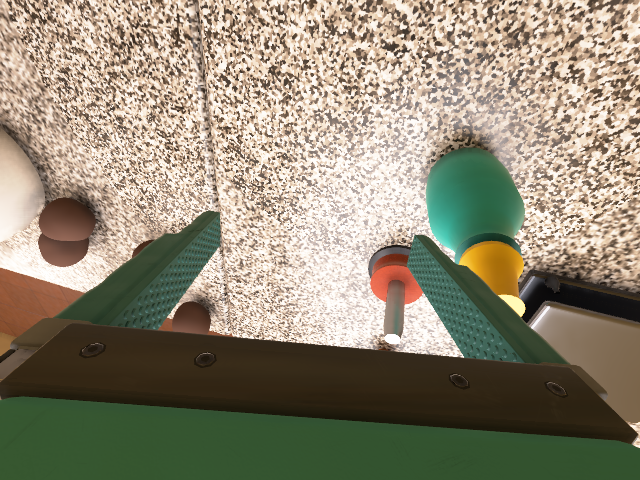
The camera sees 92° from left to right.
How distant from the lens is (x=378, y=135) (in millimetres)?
453

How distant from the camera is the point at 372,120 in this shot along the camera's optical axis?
44.3cm

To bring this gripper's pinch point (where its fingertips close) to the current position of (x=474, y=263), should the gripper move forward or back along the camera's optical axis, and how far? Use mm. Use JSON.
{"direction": "forward", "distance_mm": 76}

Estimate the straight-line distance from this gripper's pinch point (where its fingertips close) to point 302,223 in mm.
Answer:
369

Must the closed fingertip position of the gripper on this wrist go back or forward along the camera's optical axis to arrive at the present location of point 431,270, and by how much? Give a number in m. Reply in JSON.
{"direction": "back", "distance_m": 0.033}

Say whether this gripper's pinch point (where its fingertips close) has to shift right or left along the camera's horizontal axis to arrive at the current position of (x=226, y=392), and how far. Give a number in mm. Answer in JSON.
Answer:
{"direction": "left", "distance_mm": 17}

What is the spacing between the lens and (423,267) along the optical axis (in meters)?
0.185

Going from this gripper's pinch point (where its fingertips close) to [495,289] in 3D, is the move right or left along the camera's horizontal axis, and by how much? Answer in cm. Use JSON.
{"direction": "right", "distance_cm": 14.6}

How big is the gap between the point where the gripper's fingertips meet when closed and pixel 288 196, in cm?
35.5

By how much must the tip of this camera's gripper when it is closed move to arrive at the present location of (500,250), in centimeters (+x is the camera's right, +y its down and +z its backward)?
(16.4, 1.0, -6.9)

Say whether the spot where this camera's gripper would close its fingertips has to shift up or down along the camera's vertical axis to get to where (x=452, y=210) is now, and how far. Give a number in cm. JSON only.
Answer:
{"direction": "up", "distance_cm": 3.3}

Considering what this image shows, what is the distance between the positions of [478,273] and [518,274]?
39mm

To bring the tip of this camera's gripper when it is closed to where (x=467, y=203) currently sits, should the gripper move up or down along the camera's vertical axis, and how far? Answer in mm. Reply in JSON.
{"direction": "up", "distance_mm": 40}

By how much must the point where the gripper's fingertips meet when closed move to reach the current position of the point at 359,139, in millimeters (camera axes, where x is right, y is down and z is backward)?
(61, -151, -255)

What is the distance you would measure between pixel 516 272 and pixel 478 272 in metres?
0.032

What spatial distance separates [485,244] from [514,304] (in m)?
0.060

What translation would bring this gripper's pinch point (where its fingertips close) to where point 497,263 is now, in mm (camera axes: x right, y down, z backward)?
(158, 21, -62)

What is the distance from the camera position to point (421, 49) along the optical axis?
1.255 ft

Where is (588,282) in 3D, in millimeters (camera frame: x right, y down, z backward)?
(429, 68, -491)

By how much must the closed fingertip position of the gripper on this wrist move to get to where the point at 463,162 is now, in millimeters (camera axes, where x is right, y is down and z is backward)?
(182, -97, -178)
